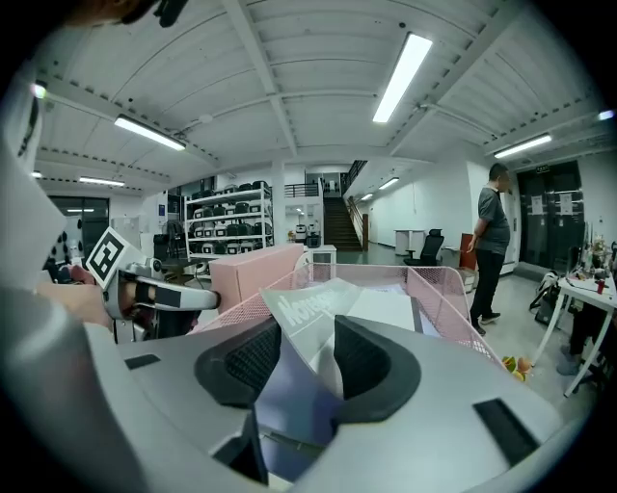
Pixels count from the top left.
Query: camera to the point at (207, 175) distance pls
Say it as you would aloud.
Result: three hundred thirteen centimetres
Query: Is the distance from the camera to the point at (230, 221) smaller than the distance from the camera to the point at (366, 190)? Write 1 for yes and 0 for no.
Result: 1
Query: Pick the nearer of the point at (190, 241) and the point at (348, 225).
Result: the point at (190, 241)
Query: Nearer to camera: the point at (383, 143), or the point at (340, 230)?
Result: the point at (383, 143)
